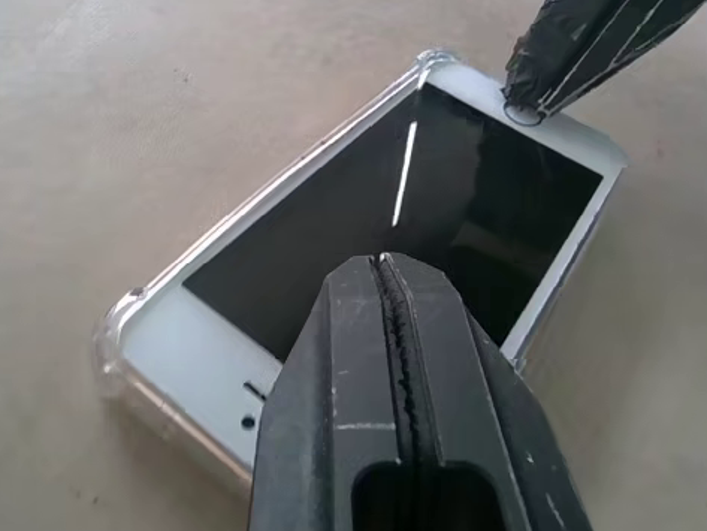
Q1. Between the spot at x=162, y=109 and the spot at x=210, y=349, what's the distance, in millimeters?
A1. 60 mm

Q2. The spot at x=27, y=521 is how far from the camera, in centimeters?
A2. 8.4 cm

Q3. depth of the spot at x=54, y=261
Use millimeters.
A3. 104 mm

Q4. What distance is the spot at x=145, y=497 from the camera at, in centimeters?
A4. 9.0 cm

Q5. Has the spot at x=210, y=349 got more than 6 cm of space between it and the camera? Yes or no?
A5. Yes

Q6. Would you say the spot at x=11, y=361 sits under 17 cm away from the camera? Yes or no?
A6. Yes

